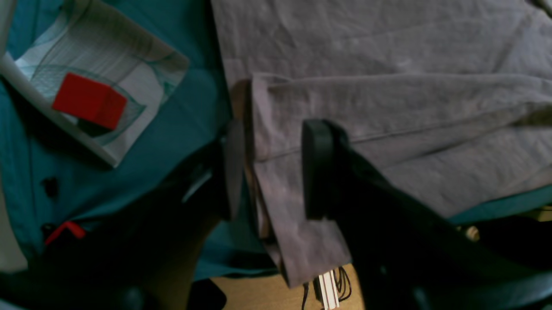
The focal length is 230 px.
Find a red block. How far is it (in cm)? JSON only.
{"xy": [91, 101], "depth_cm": 17.2}
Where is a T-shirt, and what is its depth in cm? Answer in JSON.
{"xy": [388, 65], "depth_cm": 22.8}
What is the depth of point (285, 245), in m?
0.184
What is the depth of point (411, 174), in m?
0.218
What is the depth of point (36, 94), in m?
0.177
